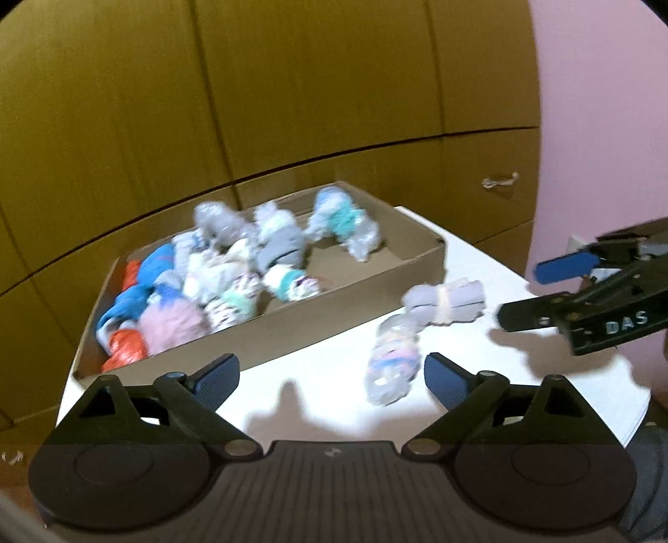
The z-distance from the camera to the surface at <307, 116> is 0.336 meters.
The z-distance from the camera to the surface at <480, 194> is 0.502 meters.
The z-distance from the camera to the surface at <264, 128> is 0.323 meters.
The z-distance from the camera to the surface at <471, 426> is 0.063 meters.
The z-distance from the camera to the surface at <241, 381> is 0.198 meters.
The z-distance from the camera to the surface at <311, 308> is 0.204 meters.
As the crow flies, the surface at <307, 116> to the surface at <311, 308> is 0.252 meters.
